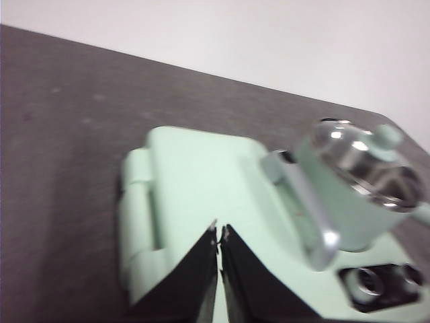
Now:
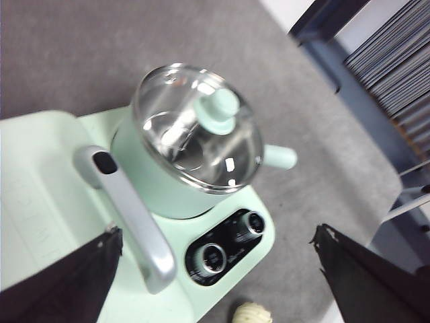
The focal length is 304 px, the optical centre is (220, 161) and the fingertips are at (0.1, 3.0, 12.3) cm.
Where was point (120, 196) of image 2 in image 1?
[298, 181]
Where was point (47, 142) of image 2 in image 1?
[243, 152]
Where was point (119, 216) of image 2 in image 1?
[294, 200]
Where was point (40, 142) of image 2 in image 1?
[239, 150]
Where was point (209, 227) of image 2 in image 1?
[363, 265]
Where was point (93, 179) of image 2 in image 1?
[275, 173]
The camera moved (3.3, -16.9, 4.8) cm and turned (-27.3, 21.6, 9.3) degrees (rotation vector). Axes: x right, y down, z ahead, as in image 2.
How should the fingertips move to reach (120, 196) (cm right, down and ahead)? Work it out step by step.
In image 1: (298, 181)
Lens distortion: small
With the camera's turn undone = (298, 181) rotated by (27.3, -21.6, -9.3) degrees = (171, 24)
Parallax in y = 24 - 196 = -172 px
Pixels from centre = 24 - 161 = -137 px
Depth = (focal length * move down - pixels from centre * move ahead) / parallax = (304 * (-16.9) - (-137) * 4.8) / (-172) = (-5137.6 - (-657.6)) / (-172) = -4480 / (-172) = 26.0 cm
Right of the camera = (x - centre x) * depth / focal length = (120 - 220) * 26.0 / 304 = -8.6 cm
Down from the camera = (y - centre y) * depth / focal length = (196 - 161) * 26.0 / 304 = 3.0 cm
Offset = (right, down, depth) - fingertips = (-8.6, 3.0, 26.0) - (0.1, 3.0, 12.3) = (-8.7, 0.0, 13.7) cm
If I closed now, would that point be between the fingertips? no
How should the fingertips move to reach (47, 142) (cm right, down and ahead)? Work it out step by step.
In image 1: (243, 152)
Lens distortion: small
With the camera's turn undone = (243, 152) rotated by (27.3, -21.6, -9.3) degrees = (102, -7)
Parallax in y = -7 - 142 = -149 px
Pixels from centre = -7 - 161 = -168 px
Depth = (focal length * move down - pixels from centre * move ahead) / parallax = (304 * (-16.9) - (-168) * 4.8) / (-149) = (-5137.6 - (-806.4)) / (-149) = -4331.2 / (-149) = 29.1 cm
Right of the camera ≈ -16.4 cm
Down from the camera ≈ -1.9 cm
Offset = (right, down, depth) - fingertips = (-16.4, -1.9, 29.1) - (0.1, 3.0, 12.3) = (-16.5, -4.9, 16.8) cm
If I closed now, would that point be between the fingertips? no
